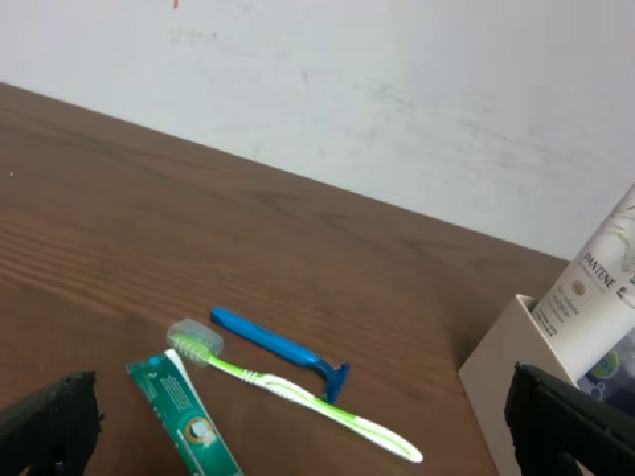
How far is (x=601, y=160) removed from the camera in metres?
0.595

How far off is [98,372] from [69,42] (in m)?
0.474

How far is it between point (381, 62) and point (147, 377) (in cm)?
45.3

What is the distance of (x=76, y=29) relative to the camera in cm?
53.0

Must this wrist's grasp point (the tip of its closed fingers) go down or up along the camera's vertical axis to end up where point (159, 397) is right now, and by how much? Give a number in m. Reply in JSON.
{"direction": "down", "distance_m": 0.062}

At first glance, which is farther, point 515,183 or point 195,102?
point 515,183

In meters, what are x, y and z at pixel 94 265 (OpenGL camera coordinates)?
(-0.182, -0.022, -0.340)

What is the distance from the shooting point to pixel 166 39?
533 mm

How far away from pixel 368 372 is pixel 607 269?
179mm

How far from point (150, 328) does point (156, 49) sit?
15.60 inches

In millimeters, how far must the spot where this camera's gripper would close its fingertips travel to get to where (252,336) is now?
233

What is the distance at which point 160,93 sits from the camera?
0.568 metres

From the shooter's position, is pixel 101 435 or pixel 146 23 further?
pixel 146 23

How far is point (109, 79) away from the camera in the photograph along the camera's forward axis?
1.841 ft

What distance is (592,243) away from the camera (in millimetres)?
294

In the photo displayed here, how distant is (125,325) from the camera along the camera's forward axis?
0.301 meters

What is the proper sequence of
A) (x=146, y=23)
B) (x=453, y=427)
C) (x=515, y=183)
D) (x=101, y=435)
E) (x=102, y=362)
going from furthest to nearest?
(x=515, y=183), (x=146, y=23), (x=453, y=427), (x=102, y=362), (x=101, y=435)

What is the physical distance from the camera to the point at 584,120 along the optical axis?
22.40 inches

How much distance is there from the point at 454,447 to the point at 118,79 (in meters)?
0.572

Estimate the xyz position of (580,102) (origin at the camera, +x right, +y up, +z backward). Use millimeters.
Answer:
(331, 171, -557)

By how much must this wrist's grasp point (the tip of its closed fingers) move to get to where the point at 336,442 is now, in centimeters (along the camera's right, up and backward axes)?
(1.9, -9.9, -18.5)

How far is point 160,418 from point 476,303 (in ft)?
1.181

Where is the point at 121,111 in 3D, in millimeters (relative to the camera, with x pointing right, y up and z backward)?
(-274, 176, -583)

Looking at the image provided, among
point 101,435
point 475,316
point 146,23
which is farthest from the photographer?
point 146,23

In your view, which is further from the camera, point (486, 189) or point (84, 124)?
point (486, 189)

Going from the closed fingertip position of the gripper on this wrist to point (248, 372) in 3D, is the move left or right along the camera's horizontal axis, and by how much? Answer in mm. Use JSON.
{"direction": "left", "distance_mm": 42}

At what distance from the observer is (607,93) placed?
0.550m
